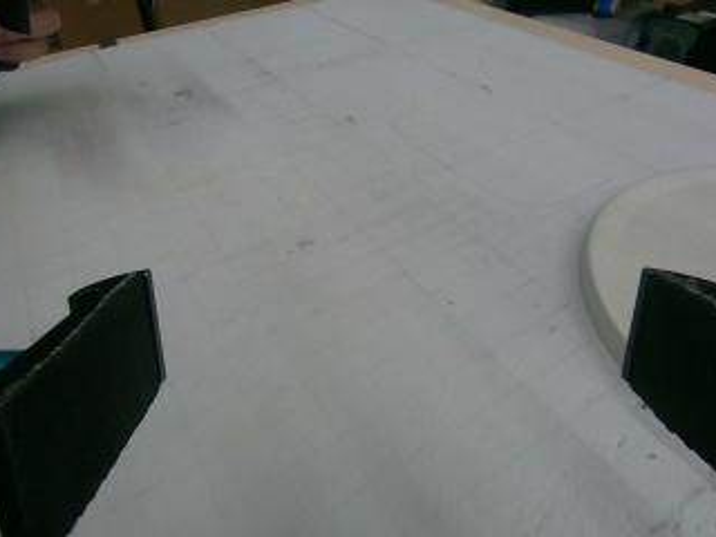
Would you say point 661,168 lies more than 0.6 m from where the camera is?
No.

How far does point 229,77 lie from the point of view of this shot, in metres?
0.435

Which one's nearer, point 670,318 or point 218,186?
point 670,318

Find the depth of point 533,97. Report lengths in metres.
0.380

